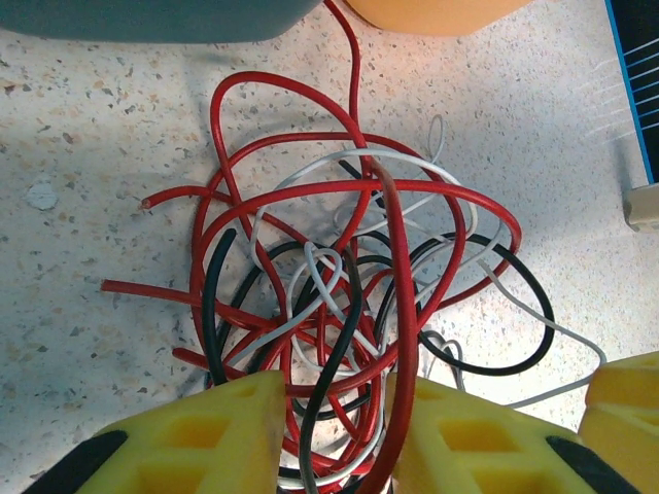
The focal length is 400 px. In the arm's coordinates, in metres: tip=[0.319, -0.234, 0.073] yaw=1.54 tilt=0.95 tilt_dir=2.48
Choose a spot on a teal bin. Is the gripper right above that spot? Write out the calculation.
Teal bin: pixel (131, 21)
Going straight down, the gripper lands at: (326, 392)
Error right in the picture ≈ -0.048 m
Error up in the picture ≈ 0.101 m
Picture right, in the arm's axes = (cos(yaw), sin(yaw)) = (cos(1.54), sin(1.54)) = (0.031, 1.000)
Picture up, in the arm's axes = (-sin(yaw), cos(yaw)) = (-1.000, 0.031)
Move = error right * picture right + error up * picture up = -0.048 * (0.031, 1.000) + 0.101 * (-1.000, 0.031) = (-0.102, -0.045) m
New position = tip + move = (0.319, -0.234) + (-0.102, -0.045) = (0.217, -0.279) m
Distance to move = sqrt((-0.102)^2 + (-0.045)^2) = 0.111 m
Lined up (within 0.02 m)? 0.111 >= 0.02, so no
